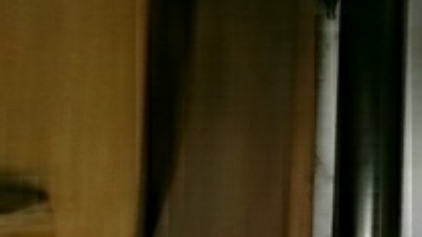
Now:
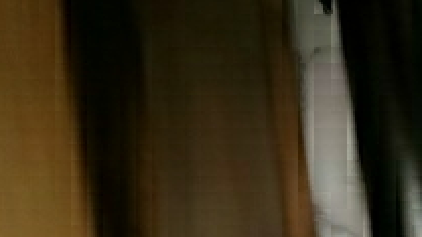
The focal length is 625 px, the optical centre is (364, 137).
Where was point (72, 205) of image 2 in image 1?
[126, 100]
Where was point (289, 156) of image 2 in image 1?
[300, 111]
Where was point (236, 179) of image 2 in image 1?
[249, 116]
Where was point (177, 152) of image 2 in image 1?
[205, 85]
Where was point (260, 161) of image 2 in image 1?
[273, 108]
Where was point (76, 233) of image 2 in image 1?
[126, 118]
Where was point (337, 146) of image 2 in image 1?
hidden
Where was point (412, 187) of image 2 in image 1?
[363, 134]
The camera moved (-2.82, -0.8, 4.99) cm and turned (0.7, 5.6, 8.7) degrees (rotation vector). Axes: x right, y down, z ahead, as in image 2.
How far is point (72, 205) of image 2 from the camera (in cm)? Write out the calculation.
In image 1: (126, 100)
Lens distortion: small
With the camera's turn undone = (126, 100) rotated by (-0.7, -5.6, -8.7) degrees = (51, 149)
Shift in y = 149 − 205 = -56 px
Pixels from centre = 149 − 137 = 12 px
Depth = (focal length × move down − pixels from centre × move ahead) / shift = (625 × (-0.8) − 12 × 4.99) / (-56) = (-500 − 59.88) / (-56) = -559.88 / (-56) = 10.0 cm
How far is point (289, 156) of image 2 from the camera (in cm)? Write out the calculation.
In image 1: (300, 111)
Lens distortion: small
With the camera's turn undone = (300, 111) rotated by (-0.7, -5.6, -8.7) degrees = (235, 133)
Shift in x = 235 − 289 = -54 px
Pixels from centre = 235 − 364 = -129 px
Depth = (focal length × move right − pixels from centre × move ahead) / shift = (625 × (-2.82) − (-129) × 4.99) / (-54) = (-1762.5 − (-643.71)) / (-54) = -1118.79 / (-54) = 20.7 cm
